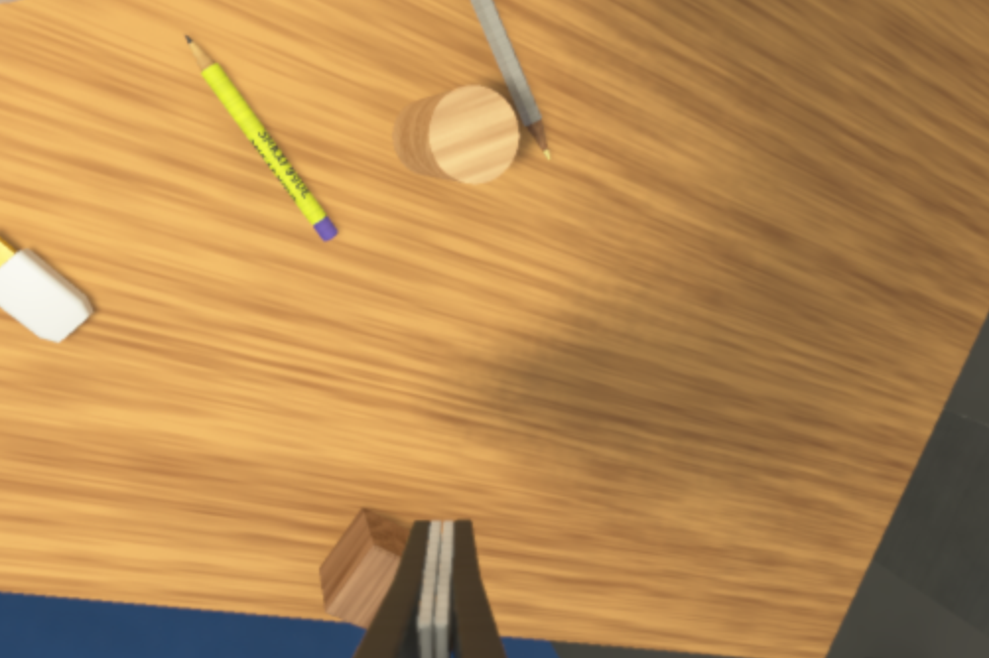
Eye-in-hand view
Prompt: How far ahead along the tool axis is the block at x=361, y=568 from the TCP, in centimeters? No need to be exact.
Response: 14 centimeters

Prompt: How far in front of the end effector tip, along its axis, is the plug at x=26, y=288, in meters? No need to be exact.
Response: 0.13 meters

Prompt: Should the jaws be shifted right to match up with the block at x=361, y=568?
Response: no

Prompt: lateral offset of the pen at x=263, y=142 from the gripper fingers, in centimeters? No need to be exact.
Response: 8 centimeters left

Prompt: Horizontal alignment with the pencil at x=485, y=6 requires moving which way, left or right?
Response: right

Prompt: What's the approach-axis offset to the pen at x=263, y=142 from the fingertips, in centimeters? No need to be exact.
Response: 15 centimeters

